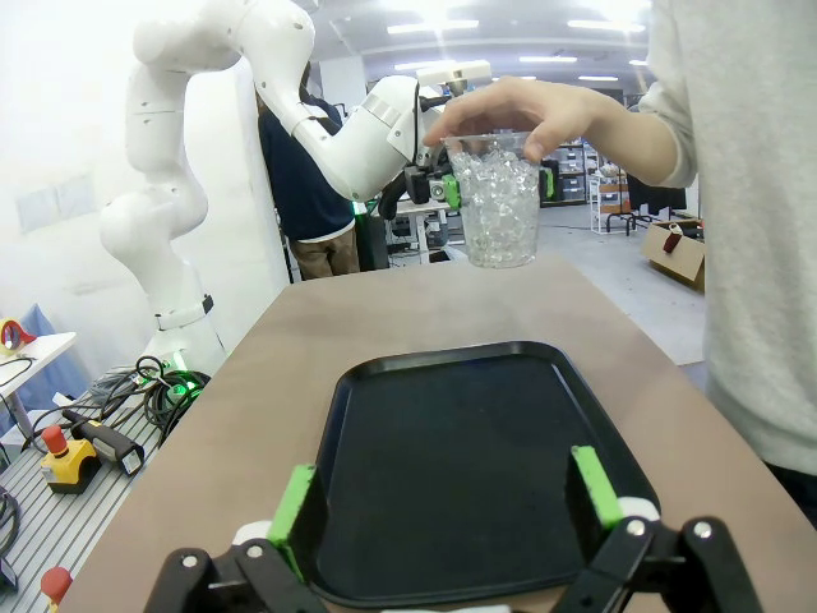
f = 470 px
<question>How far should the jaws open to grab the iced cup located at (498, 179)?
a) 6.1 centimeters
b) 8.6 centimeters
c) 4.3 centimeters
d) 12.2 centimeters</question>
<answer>a) 6.1 centimeters</answer>
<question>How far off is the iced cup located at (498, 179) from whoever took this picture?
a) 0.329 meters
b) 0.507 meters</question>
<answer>a) 0.329 meters</answer>
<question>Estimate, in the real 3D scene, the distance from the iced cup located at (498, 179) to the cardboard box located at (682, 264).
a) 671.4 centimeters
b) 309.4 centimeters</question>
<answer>b) 309.4 centimeters</answer>
